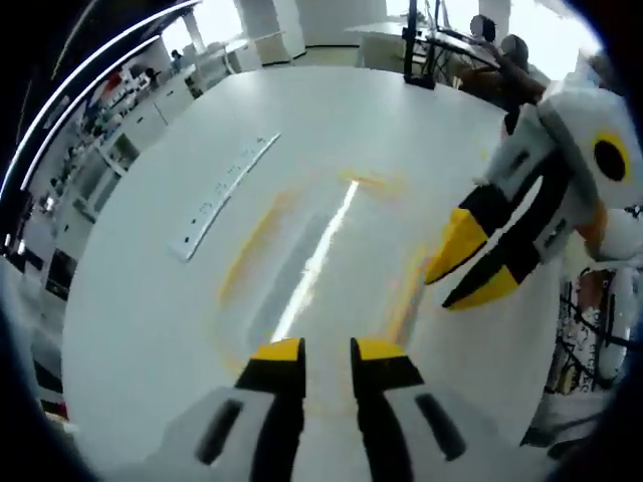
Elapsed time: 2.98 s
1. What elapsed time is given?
The elapsed time given is 2.98 s.
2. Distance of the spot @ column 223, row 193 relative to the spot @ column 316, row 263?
Around 20.6 cm, point to point.
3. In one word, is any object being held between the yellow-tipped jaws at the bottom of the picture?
No
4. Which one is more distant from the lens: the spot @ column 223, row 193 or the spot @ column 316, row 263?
the spot @ column 223, row 193
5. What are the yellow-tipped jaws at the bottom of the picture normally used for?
They are normally used for gripping and holding objects.
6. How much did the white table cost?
Can't tell from the photo.
